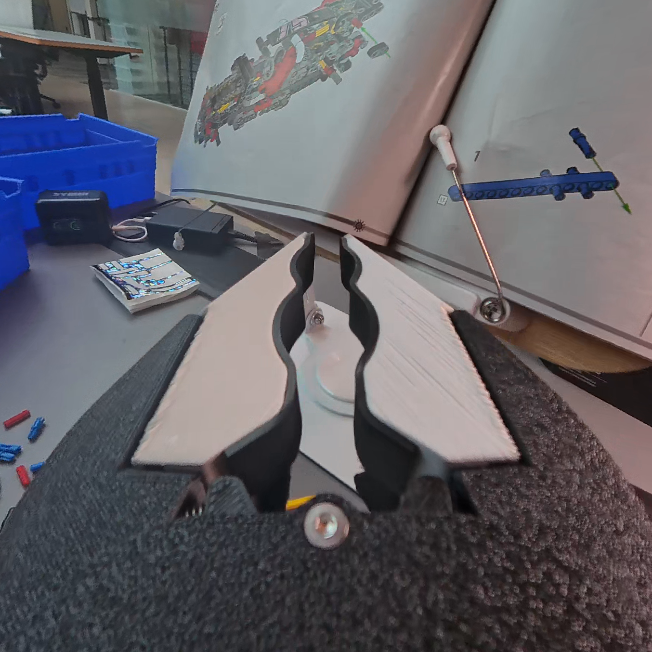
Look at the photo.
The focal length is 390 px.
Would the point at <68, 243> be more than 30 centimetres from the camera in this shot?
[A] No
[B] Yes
B
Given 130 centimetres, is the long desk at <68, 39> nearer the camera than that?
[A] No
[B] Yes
A
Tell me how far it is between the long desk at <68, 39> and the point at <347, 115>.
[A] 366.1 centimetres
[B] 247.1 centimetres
A
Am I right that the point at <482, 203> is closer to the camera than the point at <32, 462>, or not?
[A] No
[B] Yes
B
